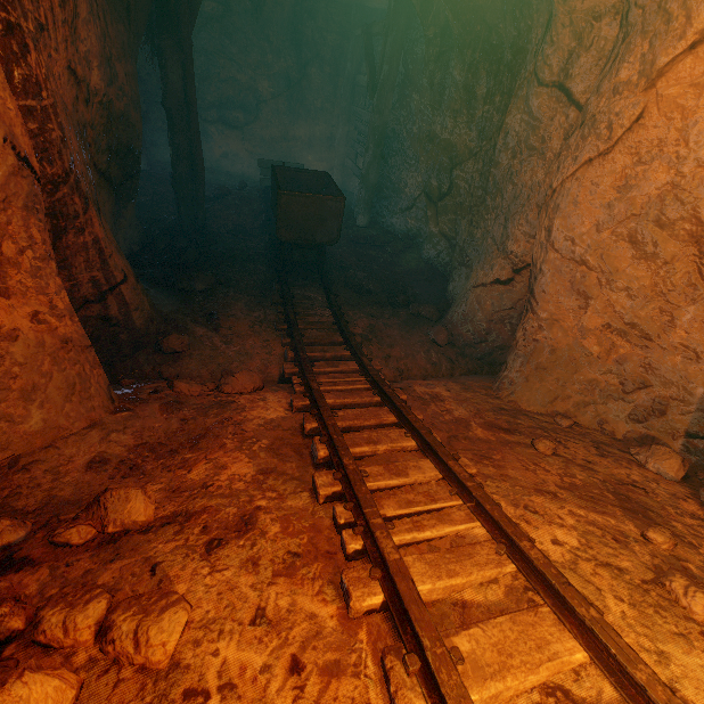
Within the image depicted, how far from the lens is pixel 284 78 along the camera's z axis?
33.1 ft

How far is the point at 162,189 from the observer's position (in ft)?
30.2

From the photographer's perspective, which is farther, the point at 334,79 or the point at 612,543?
the point at 334,79

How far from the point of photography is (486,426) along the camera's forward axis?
351 centimetres

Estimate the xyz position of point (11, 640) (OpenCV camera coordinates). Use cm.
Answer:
(-127, 108, 138)

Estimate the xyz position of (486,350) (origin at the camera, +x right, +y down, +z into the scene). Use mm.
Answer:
(1964, -25, 5267)

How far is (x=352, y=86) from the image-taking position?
1041cm

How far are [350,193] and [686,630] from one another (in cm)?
1251

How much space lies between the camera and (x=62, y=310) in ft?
9.21

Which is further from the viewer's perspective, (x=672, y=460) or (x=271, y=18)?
(x=271, y=18)

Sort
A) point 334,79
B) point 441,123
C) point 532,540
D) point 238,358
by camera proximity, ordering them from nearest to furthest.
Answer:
point 532,540, point 238,358, point 441,123, point 334,79

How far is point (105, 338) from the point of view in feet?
12.7

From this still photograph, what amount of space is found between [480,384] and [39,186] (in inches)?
179

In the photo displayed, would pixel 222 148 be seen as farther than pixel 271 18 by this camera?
Yes

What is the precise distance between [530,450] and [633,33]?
154 inches

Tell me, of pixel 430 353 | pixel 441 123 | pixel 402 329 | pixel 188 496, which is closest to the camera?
pixel 188 496

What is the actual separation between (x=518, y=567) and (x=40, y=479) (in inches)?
112

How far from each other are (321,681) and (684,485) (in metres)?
3.12

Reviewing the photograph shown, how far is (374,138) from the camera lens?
8.28 metres

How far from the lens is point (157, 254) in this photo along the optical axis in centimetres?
647

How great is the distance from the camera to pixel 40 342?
255cm

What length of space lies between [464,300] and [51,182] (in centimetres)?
485

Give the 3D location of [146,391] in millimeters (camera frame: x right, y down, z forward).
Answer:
(-1893, 362, 3386)
